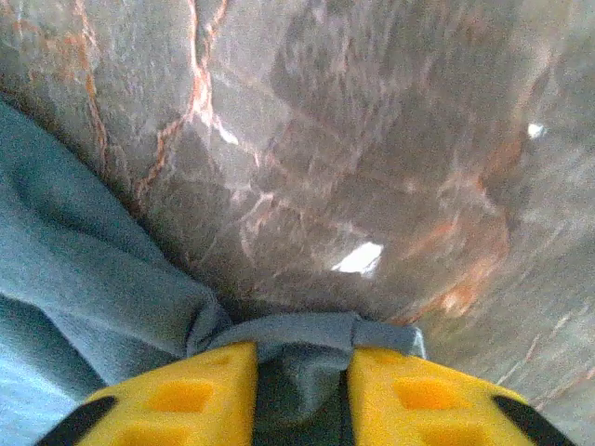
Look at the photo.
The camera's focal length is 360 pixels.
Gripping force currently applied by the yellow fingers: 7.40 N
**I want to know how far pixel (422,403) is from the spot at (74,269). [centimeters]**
Just about 7.7 cm.

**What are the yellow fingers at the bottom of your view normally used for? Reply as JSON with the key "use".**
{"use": "gripping and holding objects"}

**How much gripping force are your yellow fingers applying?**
7.40 N

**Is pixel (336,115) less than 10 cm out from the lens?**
yes

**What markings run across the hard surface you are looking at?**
Irregular, light and rusty-orange veins

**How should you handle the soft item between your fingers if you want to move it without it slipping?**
Pinch firmly, lift slowly

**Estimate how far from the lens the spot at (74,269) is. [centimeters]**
I'd estimate 7.6 cm.

